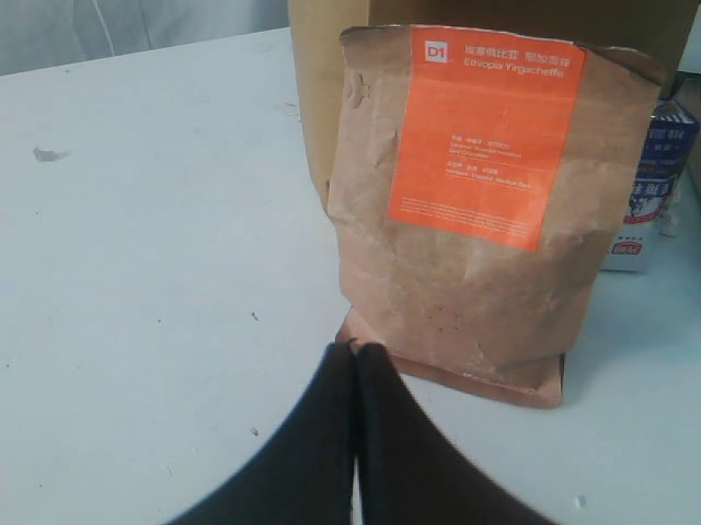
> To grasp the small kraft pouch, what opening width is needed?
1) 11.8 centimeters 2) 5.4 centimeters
1) 11.8 centimeters
